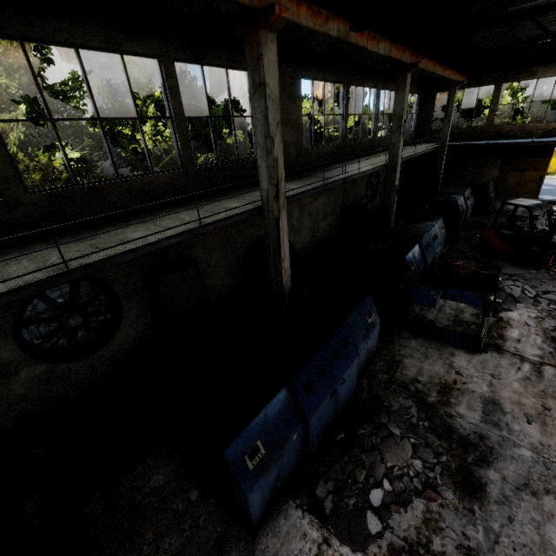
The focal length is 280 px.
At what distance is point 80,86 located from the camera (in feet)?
29.7

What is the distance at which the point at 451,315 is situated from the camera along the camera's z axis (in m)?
9.08

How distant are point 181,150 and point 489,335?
10.4 m

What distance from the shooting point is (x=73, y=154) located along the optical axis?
11.8 metres

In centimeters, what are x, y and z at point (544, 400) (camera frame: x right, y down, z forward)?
(592, 271, 618)

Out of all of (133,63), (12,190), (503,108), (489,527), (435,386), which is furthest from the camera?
(503,108)

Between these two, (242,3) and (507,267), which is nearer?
(242,3)

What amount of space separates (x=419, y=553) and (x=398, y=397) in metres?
2.81

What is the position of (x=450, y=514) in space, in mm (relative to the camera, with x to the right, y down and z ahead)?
(2801, 3845, 4516)

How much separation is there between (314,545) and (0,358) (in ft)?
23.2

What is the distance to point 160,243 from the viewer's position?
5.52 meters

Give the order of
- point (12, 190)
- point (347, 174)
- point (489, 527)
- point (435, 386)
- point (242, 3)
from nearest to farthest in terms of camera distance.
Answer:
point (489, 527) → point (242, 3) → point (12, 190) → point (435, 386) → point (347, 174)

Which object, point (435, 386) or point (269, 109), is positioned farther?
point (435, 386)

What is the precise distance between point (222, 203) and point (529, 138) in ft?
77.1

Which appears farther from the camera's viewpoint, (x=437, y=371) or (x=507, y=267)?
(x=507, y=267)

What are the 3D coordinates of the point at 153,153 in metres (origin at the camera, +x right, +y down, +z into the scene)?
(-7.99, -7.99, 17.81)

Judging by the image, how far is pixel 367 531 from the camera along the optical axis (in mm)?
4410

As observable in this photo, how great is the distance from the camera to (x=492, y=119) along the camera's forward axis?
20.1 meters

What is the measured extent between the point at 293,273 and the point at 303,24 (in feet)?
24.6

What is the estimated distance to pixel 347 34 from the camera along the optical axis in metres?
7.64

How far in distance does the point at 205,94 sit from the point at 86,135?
8283 millimetres

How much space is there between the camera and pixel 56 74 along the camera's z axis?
2283 inches

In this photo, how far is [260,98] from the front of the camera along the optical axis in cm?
605
